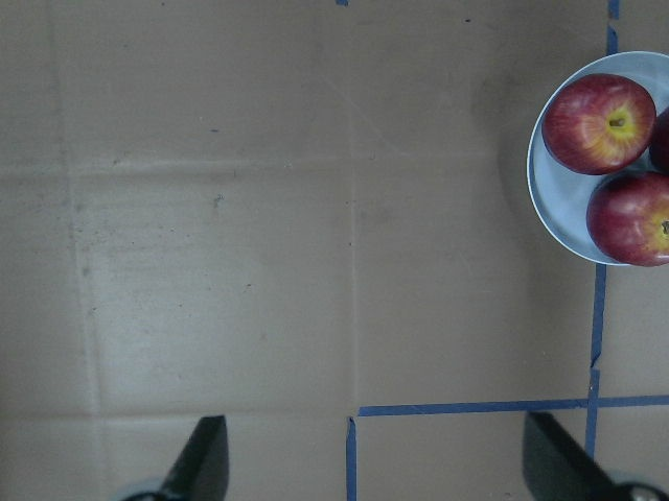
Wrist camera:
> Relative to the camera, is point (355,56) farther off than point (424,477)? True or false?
False.
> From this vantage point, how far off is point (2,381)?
46.1 cm.
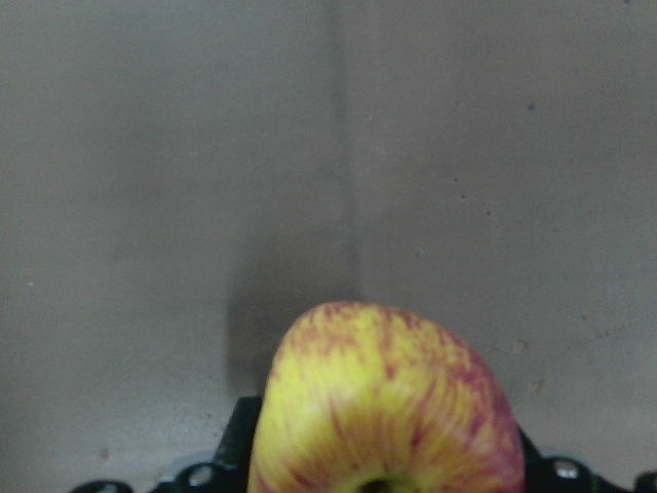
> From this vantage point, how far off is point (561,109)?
15.6 cm.
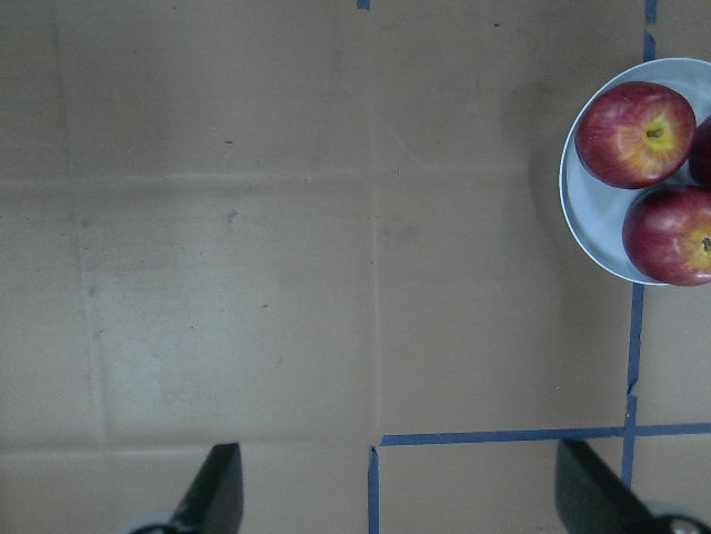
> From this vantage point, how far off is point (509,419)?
47.8 cm.
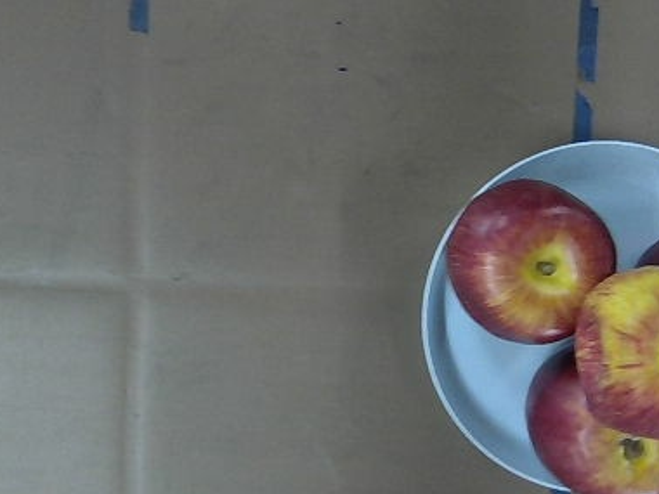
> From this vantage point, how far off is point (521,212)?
36.8 cm.
